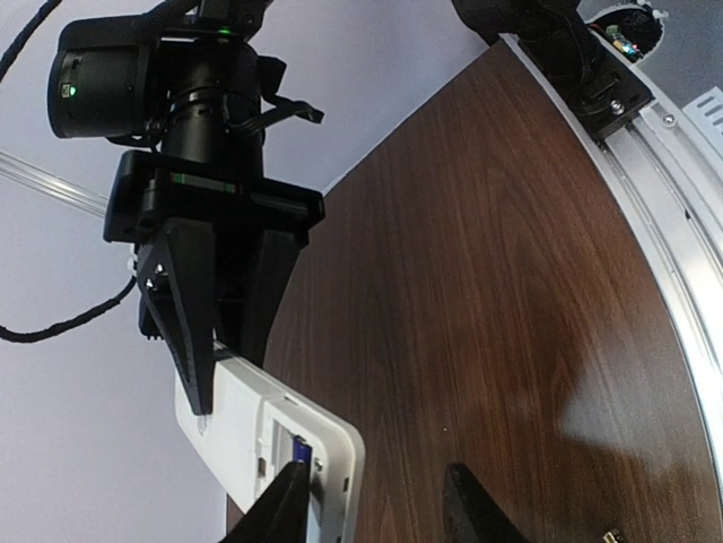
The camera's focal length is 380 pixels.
Project the fingertip-to-dark blue battery vector onto the approach axis: how long is it, in inches? Answer in a sentence.
Answer: The along-axis distance from the fingertips to the dark blue battery works out to 0.2 inches.
Horizontal and vertical move so the jaws point at the dark blue battery, in inches? Answer in a sentence.
Answer: Depth aside, aligning with the dark blue battery needs a move of 0.8 inches left and 0.2 inches up.
